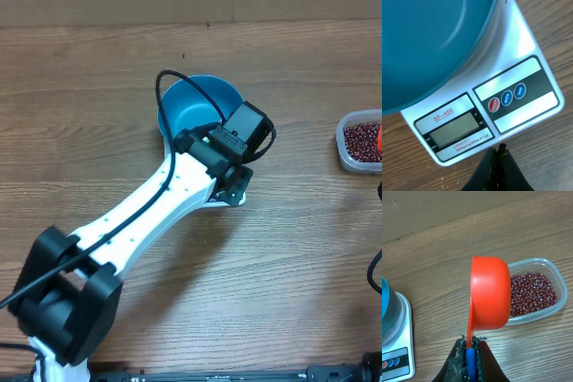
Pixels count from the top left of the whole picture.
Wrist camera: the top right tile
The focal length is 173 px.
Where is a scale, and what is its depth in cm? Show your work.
Location: (516, 101)
Edge pixels: (406, 120), (540, 50)
Apparent size = sqrt((540 - 406)^2 + (120 - 50)^2) = 151 px
True size ≈ 15.0 cm
Depth = focal length * true size / apparent size = 173 * 15.0 / 151 = 17.2 cm
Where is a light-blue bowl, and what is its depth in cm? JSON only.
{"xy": [399, 47], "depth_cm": 14.9}
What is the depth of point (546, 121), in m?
0.185
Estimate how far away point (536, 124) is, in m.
0.187
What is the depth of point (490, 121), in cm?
17.3
